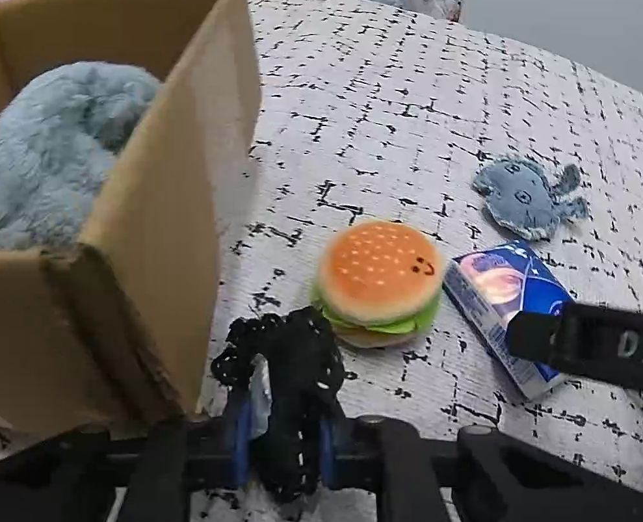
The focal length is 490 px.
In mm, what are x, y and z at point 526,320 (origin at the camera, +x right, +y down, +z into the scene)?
(69, 19, 152)

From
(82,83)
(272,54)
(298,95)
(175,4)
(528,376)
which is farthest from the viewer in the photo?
(272,54)

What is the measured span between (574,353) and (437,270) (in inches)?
3.21

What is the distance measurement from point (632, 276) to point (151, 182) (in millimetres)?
275

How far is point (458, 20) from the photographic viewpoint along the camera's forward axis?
1.34m

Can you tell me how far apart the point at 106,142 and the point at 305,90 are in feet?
0.71

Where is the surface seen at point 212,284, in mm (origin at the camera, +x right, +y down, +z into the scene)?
(-36, 8, 159)

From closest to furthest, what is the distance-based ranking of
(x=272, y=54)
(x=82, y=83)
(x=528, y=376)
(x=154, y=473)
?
1. (x=154, y=473)
2. (x=82, y=83)
3. (x=528, y=376)
4. (x=272, y=54)

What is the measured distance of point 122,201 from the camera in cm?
8.7

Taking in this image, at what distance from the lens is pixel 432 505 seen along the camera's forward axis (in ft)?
0.22

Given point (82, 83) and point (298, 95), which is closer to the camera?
point (82, 83)

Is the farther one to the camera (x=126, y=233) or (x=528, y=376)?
(x=528, y=376)

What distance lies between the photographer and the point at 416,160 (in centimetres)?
29.6

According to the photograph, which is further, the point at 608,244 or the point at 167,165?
the point at 608,244

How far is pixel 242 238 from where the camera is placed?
21.9 cm

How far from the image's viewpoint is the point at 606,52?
1.19 meters

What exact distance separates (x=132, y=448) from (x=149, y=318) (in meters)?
0.03

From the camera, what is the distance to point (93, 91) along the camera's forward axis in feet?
0.48

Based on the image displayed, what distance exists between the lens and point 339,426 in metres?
0.11

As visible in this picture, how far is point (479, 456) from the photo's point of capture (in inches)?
3.29

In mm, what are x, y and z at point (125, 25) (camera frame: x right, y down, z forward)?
(-98, -122, 213)

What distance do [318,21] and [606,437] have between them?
0.45 m

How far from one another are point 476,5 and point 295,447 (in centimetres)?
149.1
